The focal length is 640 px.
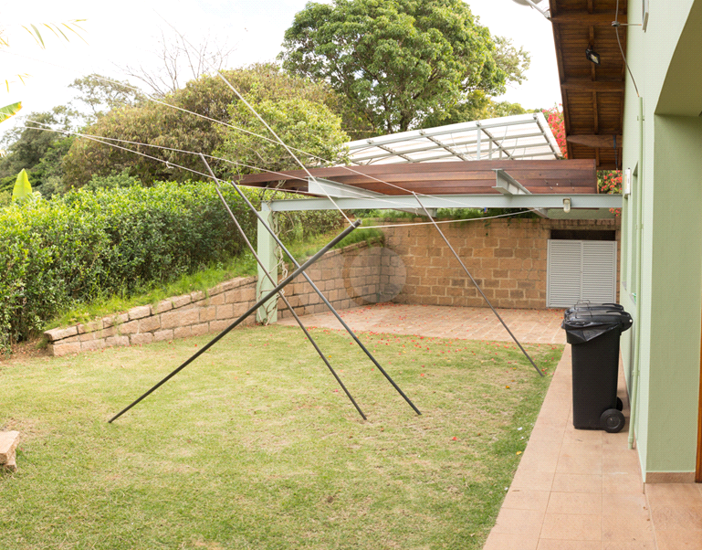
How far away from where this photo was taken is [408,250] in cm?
1548

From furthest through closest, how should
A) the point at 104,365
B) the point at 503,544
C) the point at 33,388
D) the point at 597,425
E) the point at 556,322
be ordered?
the point at 556,322, the point at 104,365, the point at 33,388, the point at 597,425, the point at 503,544

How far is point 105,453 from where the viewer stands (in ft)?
15.2

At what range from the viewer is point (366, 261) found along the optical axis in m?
15.0

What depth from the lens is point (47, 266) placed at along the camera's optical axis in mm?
8459

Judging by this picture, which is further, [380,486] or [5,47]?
[5,47]

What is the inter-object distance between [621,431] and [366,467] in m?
2.21

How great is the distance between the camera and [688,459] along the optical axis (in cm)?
385

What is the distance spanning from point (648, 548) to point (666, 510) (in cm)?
52

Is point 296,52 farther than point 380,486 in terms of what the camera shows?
Yes

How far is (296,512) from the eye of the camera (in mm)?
3636

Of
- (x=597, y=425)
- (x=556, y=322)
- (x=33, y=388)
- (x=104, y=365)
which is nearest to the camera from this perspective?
(x=597, y=425)

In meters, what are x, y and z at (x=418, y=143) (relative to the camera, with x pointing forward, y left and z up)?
(12.61, -1.32, 2.56)

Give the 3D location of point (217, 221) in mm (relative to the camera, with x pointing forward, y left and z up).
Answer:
(11370, 2363, 944)

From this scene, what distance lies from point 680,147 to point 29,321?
7667 millimetres

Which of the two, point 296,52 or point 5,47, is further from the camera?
point 296,52

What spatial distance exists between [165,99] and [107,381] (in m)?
11.8

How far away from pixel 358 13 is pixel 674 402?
65.0 feet

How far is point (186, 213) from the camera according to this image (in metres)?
10.7

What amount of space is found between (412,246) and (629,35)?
9.79m

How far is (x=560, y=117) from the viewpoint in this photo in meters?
14.2

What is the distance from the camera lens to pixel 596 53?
256 inches

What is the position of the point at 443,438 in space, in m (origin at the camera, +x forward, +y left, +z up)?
(5.07, -0.73, -1.30)
